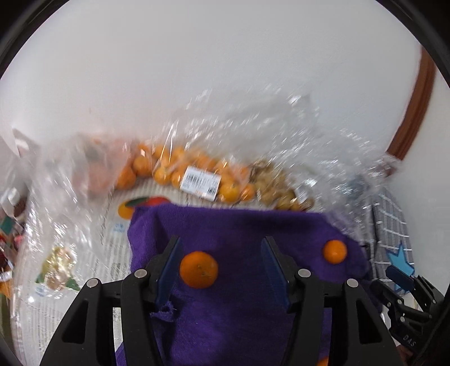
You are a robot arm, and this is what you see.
Which is the more faraway one, the barcode label at (x=197, y=182) or the purple cloth? -> The barcode label.
Is the barcode label at (x=197, y=182) more than 2.3 cm in width? -> Yes.
If you measured the barcode label at (x=197, y=182) with a tape, what would you get along its longest side? -> 5.7 cm.
Please determine how far apart the purple cloth at (x=233, y=322) and the barcode label at (x=197, y=182) are. -> 19.9 cm.
